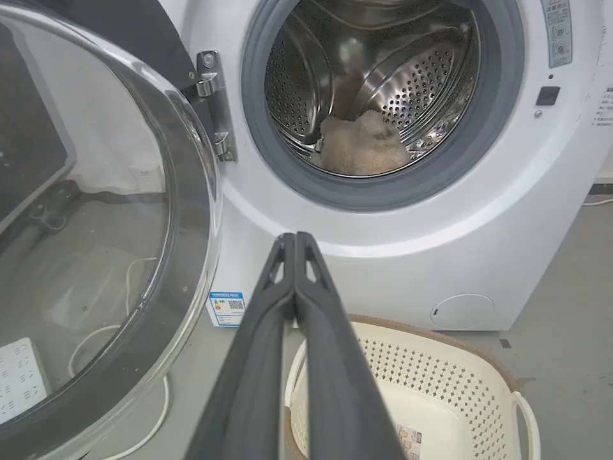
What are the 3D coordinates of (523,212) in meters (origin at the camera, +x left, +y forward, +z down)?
(-0.319, 0.458, -0.026)

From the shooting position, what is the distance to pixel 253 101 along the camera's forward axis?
1.308ft

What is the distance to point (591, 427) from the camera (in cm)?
51.7

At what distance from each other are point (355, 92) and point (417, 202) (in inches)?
15.43

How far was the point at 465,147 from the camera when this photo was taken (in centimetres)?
43.1

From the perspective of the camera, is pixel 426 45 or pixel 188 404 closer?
pixel 188 404

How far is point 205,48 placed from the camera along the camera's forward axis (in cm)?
36.3

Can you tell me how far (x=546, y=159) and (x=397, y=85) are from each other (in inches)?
15.93

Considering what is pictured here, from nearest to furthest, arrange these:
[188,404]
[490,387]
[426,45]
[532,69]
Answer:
1. [532,69]
2. [490,387]
3. [188,404]
4. [426,45]

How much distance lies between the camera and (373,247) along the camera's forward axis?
1.740 ft

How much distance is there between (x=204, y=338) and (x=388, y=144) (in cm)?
56.0

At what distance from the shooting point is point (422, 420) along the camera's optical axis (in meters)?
0.539

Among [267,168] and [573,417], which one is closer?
[267,168]

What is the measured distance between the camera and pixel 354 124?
64.1 cm

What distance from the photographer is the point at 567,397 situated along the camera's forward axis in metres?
0.559

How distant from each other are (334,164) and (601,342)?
66.9cm

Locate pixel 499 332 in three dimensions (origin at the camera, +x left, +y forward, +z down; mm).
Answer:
(-413, 673, 220)

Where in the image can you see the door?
(39, 223)
